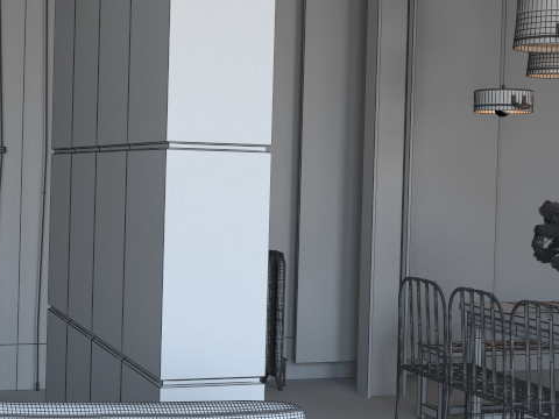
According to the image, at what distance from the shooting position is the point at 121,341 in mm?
4002

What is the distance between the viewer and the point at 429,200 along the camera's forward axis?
794 cm

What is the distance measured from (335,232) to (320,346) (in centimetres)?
84

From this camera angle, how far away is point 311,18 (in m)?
7.49

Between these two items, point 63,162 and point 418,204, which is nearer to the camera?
point 63,162

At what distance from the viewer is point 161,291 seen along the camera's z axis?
11.6 ft

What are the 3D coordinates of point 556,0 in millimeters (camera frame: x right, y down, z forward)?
(1410, -1075, 5462)

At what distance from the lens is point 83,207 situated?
4653 mm

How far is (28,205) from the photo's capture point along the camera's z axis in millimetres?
6895

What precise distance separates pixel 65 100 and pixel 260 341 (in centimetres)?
197

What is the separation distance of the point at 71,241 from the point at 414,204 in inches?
143

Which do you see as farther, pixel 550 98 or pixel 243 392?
pixel 550 98

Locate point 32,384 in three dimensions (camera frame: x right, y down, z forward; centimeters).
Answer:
(-169, 120, 696)

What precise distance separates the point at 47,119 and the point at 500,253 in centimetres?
377

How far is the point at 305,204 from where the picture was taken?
297 inches

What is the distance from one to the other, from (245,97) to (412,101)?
150 inches

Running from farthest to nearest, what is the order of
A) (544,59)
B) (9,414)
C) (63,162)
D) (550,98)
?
1. (550,98)
2. (544,59)
3. (63,162)
4. (9,414)

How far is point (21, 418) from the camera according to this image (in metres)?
2.43

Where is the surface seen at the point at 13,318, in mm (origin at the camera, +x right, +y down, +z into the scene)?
(-1803, 742, 6885)

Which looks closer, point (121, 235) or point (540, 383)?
point (121, 235)

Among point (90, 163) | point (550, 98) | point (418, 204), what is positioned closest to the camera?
point (90, 163)

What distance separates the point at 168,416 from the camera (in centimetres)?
258

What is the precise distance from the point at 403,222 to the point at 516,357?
1911 millimetres
